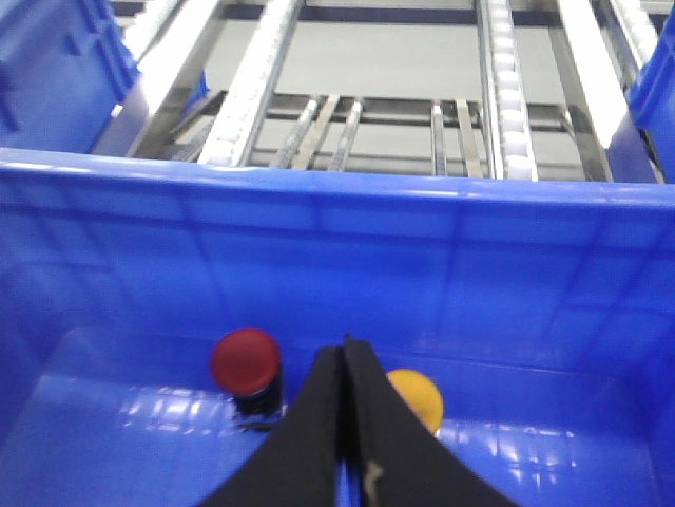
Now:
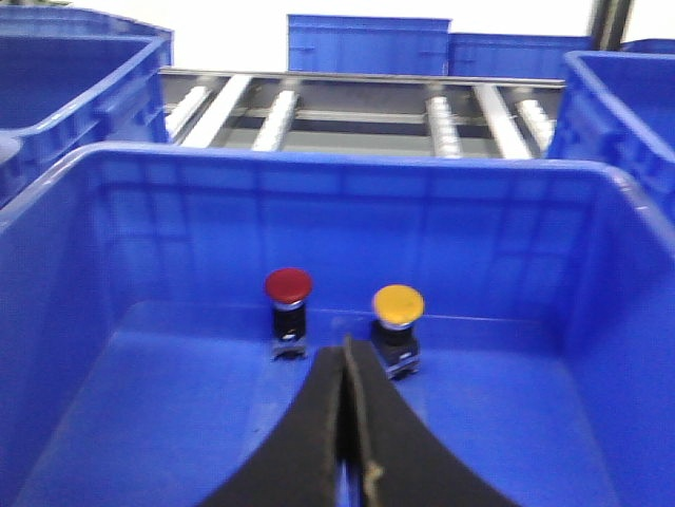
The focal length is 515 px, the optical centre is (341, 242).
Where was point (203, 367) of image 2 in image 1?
[145, 443]
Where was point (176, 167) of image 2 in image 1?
[63, 188]
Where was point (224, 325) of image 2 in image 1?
[179, 370]
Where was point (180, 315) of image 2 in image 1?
[125, 350]
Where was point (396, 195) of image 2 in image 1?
[405, 234]
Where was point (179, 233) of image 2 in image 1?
[98, 263]
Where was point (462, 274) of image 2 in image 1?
[507, 324]
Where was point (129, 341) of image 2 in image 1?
[56, 395]
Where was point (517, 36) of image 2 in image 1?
out of view
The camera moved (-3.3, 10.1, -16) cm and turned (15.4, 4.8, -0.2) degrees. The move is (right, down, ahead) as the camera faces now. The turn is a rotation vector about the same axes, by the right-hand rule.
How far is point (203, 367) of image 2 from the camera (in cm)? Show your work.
In image 1: (145, 443)
Lens distortion: small
Without the rotation = (145, 443) rotated by (-15.4, -4.8, 0.2) degrees = (55, 639)
Disparity in y = 639 - 367 = 272 px
Pixels from centre = 639 - 242 = 397 px
Depth = (focal length * move down - pixels from centre * move ahead) / disparity = (515 * 10.1 - 397 * (-16)) / 272 = (5201.5 - (-6352)) / 272 = 11553.5 / 272 = 42.5 cm
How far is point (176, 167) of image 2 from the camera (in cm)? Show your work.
In image 1: (63, 188)
Lens distortion: small
Without the rotation = (63, 188) rotated by (-15.4, -4.8, 0.2) degrees = (2, 327)
Disparity in x = 2 - 176 = -174 px
Pixels from centre = 2 - 341 = -339 px
Depth = (focal length * move right - pixels from centre * move ahead) / disparity = (515 * (-3.3) - (-339) * (-16)) / (-174) = (-1699.5 - 5424) / (-174) = -7123.5 / (-174) = 40.9 cm
